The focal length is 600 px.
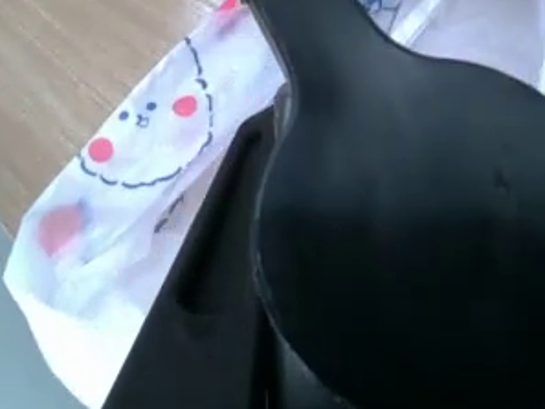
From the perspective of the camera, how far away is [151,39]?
39.5 centimetres

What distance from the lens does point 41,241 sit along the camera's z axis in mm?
278

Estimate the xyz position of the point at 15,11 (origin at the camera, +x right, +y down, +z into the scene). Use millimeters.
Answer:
(-205, -155, 486)

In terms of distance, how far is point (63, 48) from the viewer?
440mm

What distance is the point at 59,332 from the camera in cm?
26.0

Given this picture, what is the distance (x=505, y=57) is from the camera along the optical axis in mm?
259

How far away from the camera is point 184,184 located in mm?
285

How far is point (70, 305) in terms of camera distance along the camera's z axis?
27.0 centimetres

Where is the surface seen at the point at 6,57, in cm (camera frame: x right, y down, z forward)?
(-20.4, -11.4, 47.1)

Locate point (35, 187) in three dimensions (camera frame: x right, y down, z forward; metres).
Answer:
(-0.154, -0.012, 0.406)

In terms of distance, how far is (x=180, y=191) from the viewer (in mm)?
287

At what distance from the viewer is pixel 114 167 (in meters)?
0.282
